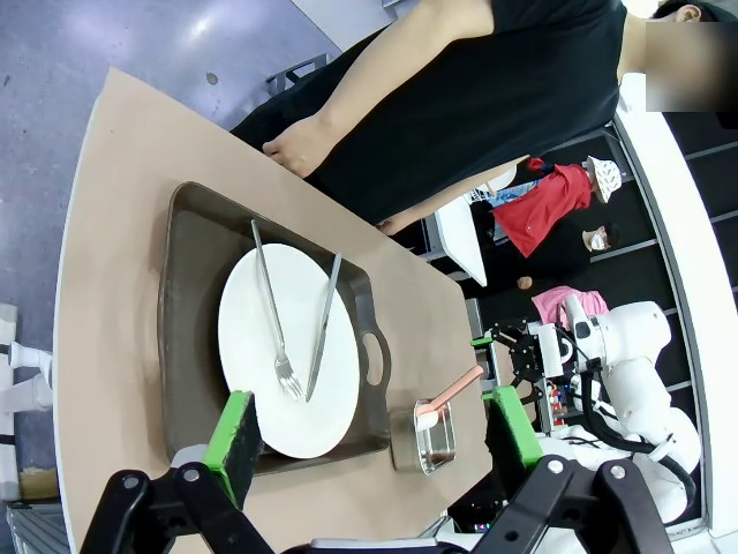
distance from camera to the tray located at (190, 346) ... 37 cm
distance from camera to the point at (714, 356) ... 302 cm
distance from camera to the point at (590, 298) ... 294 cm
